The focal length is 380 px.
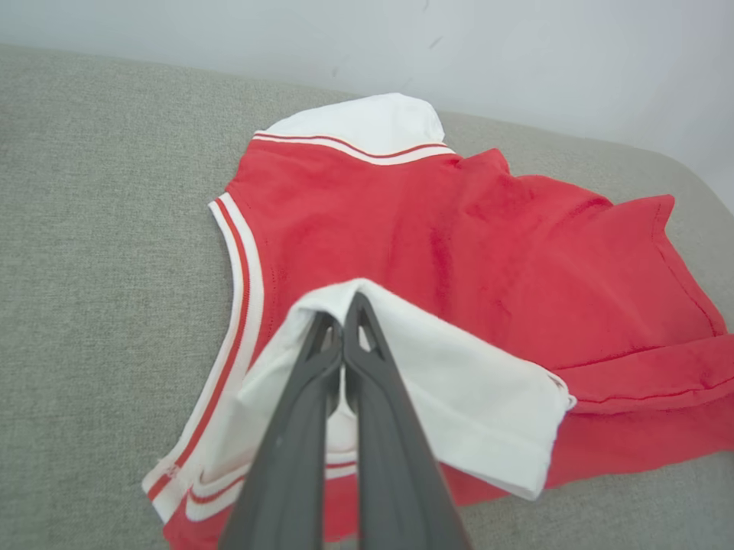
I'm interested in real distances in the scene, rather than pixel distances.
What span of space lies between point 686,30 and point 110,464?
830mm

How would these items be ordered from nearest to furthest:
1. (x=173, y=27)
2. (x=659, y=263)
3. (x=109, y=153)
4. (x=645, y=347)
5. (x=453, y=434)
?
(x=453, y=434)
(x=109, y=153)
(x=645, y=347)
(x=659, y=263)
(x=173, y=27)

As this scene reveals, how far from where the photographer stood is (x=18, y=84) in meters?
0.215

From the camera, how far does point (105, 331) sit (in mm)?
157

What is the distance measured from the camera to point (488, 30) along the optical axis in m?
0.485

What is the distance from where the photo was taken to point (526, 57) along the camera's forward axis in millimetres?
534

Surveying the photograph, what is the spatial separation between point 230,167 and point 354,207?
8.3 cm

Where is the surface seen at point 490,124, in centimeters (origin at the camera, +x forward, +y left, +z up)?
(40.3, -12.9, 16.0)

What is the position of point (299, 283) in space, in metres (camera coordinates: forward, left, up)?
(0.191, 0.036, -0.004)

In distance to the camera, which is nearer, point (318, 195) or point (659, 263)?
point (318, 195)

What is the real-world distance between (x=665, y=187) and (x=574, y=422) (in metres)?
0.390

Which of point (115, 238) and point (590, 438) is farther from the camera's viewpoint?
point (590, 438)

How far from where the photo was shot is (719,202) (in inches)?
20.04

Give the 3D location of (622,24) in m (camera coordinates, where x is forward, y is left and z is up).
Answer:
(0.520, -0.354, 0.348)

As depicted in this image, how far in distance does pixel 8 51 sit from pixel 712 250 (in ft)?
2.157

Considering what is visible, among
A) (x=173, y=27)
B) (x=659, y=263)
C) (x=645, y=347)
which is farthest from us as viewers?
(x=173, y=27)

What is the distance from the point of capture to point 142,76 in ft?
0.857

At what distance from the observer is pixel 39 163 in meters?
0.186

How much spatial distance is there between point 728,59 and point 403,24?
1.905 ft

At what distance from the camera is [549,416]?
14.6cm

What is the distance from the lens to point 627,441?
0.737 ft

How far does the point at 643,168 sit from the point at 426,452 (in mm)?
556

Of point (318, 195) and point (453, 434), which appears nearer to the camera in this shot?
point (453, 434)
